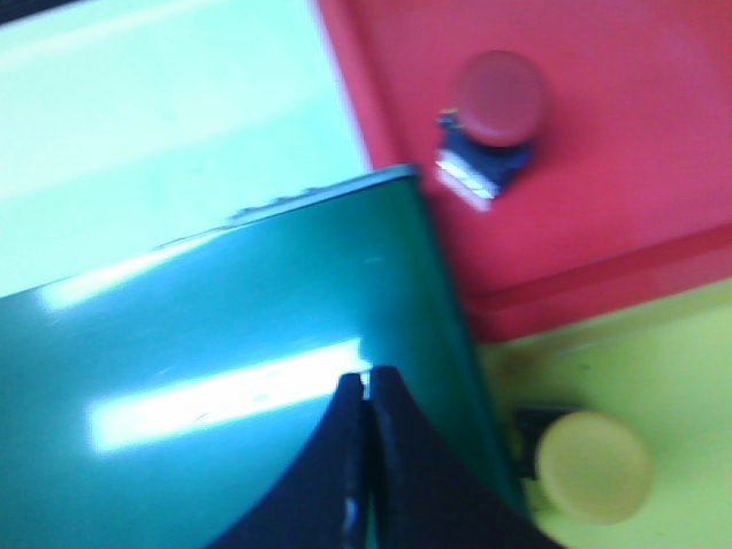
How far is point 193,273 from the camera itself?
22.5cm

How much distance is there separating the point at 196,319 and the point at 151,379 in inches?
1.11

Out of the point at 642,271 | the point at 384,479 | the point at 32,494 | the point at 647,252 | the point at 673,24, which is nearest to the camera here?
the point at 384,479

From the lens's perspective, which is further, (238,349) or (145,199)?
(145,199)

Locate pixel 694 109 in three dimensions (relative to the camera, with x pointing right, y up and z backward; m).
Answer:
(0.165, 0.083, -0.286)

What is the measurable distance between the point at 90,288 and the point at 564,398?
21.8 centimetres

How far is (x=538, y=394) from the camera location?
27.7cm

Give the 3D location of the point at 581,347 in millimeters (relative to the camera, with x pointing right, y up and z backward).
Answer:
(104, -35, -276)

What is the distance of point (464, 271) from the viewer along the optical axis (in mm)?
286

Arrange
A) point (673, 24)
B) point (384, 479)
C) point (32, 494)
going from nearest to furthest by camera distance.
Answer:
point (384, 479), point (32, 494), point (673, 24)

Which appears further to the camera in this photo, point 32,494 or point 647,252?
point 647,252

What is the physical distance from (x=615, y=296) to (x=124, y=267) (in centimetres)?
20.7

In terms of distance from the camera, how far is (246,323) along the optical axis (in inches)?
8.72

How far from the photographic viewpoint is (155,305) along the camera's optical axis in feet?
0.735

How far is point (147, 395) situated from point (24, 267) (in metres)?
0.142

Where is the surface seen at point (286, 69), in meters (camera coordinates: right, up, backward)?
(-0.044, 0.113, -0.310)

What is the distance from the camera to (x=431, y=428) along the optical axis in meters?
0.089

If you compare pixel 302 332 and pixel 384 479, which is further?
pixel 302 332

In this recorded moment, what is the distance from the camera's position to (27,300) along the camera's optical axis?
0.747ft

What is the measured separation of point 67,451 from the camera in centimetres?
22.0

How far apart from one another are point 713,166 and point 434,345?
7.02 inches

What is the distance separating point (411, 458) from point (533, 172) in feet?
0.778

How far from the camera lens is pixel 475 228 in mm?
288
